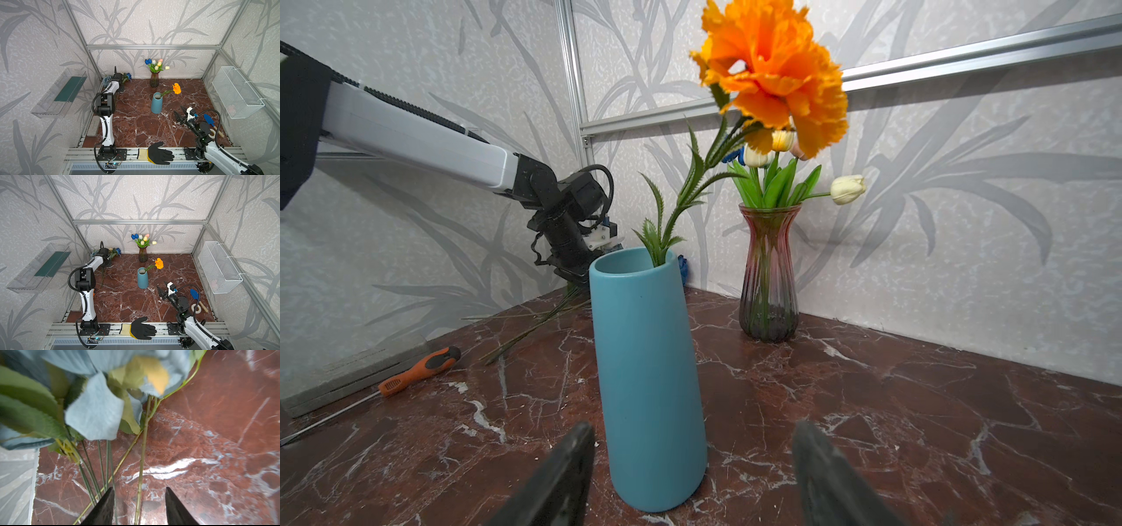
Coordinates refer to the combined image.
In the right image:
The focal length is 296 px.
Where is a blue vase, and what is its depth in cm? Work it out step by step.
Position in the image: (650, 387)
Opposite edges: (600, 385), (698, 373)
Size in pixels = √((698 - 600)² + (385 - 373)²) = 99 px
Actual size ≈ 8.4 cm
Depth = focal length · actual size / size in pixels = 296 · 8.4 / 99 = 25.1 cm
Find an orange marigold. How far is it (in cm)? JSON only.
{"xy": [771, 77], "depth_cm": 12.2}
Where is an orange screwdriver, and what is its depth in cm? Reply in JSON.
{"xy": [417, 370], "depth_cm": 46.6}
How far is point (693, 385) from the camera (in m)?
0.267
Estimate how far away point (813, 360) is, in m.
0.460
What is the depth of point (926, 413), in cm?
35.4
